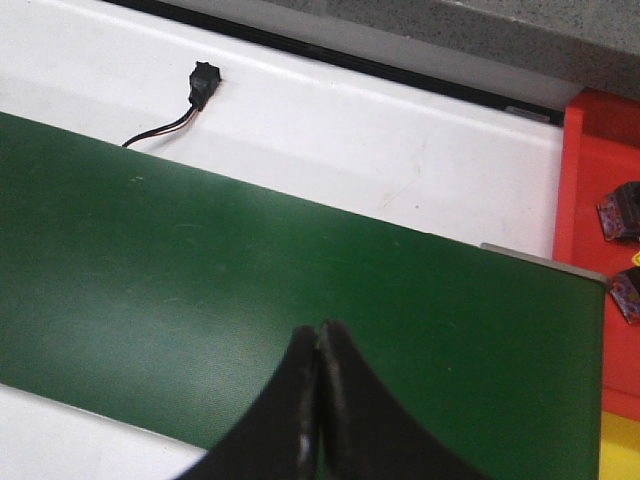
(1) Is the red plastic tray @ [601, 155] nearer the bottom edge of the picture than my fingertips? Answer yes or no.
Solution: no
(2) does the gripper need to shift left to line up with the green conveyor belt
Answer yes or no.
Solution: yes
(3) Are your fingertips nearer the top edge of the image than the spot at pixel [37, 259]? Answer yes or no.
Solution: no
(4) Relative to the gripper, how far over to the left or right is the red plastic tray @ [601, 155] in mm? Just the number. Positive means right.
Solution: +234
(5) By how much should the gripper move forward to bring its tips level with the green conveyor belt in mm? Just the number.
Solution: 151
